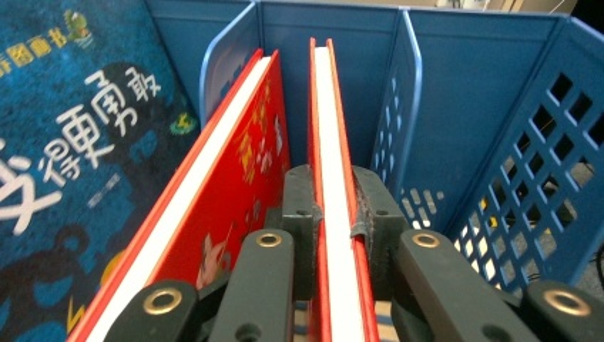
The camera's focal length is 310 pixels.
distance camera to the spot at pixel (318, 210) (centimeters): 8.1
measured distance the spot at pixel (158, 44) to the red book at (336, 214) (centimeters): 17.7
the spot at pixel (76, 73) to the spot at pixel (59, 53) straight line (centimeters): 1.0
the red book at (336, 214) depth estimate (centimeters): 8.0
